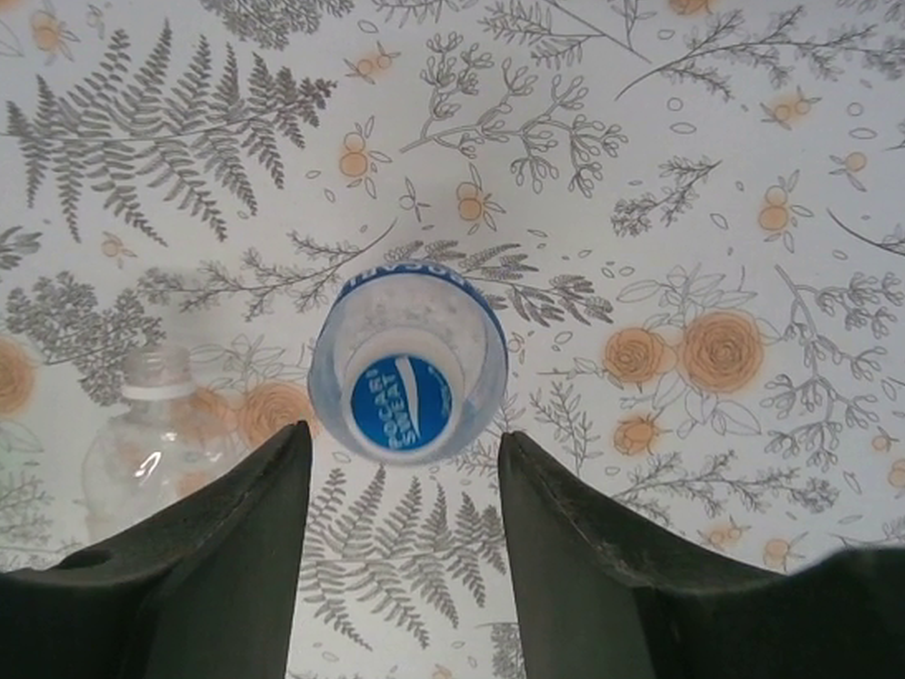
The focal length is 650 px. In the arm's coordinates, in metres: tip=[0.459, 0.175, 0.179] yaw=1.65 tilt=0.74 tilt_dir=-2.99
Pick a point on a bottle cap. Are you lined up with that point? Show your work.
Bottle cap: at (402, 391)
Where the gripper would land if it went straight down: (407, 431)
Error right in the picture ≈ -0.001 m
Error up in the picture ≈ 0.009 m
Picture right, in the arm's axes = (cos(yaw), sin(yaw)) = (cos(1.65), sin(1.65)) = (-0.079, 0.997)
Picture up, in the arm's axes = (-sin(yaw), cos(yaw)) = (-0.997, -0.079)
Move = error right × picture right + error up × picture up = -0.001 × (-0.079, 0.997) + 0.009 × (-0.997, -0.079) = (-0.009, -0.002) m
New position = tip + move = (0.459, 0.175) + (-0.009, -0.002) = (0.450, 0.173) m
Length of the move = √((-0.009)² + (-0.002)²) = 0.009 m
Lined up (within 0.02 m)? 0.009 < 0.02, so yes
